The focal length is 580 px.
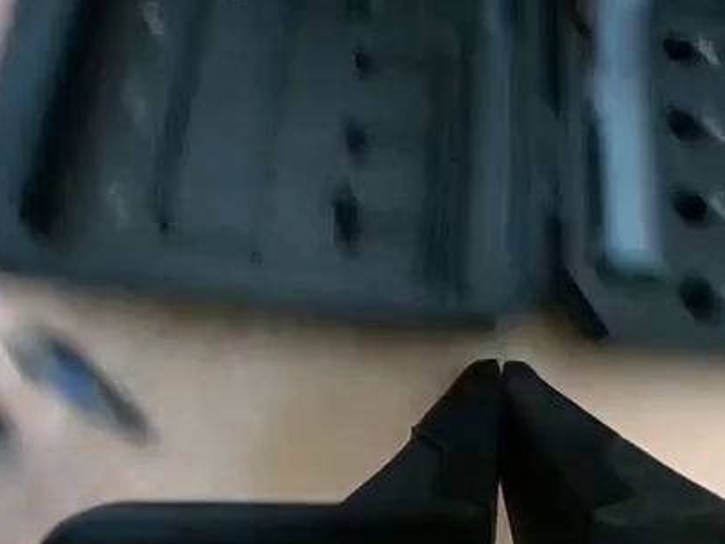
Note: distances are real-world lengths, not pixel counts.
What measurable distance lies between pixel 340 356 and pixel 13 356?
0.06m

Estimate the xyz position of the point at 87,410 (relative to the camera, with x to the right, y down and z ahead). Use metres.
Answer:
(-0.047, 0.024, 0.104)

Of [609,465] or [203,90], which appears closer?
[609,465]

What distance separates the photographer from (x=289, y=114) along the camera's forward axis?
11.3 cm

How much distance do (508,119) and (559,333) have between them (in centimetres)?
4.4

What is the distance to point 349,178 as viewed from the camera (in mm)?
109

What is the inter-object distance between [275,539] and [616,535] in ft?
0.10

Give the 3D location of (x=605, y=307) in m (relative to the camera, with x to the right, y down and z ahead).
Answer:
(0.045, 0.007, 0.103)

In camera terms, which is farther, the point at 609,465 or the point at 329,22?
the point at 329,22

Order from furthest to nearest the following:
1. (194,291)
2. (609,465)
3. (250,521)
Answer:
(194,291)
(609,465)
(250,521)

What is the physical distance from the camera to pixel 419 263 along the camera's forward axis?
0.342ft

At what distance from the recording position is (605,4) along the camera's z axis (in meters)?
0.12

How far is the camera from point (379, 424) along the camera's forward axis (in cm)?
10.7

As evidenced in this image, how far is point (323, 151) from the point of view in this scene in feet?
0.36

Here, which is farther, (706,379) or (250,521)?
(706,379)

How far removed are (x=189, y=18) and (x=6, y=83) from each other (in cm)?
3.4

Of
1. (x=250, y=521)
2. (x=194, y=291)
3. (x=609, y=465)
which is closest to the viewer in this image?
(x=250, y=521)

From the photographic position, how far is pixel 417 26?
0.12 meters

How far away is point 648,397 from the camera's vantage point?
111 millimetres

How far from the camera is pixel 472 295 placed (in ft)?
0.33

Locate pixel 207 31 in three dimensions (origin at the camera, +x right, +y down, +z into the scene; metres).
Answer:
(-0.029, -0.046, 0.116)

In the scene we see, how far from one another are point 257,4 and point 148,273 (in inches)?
2.27
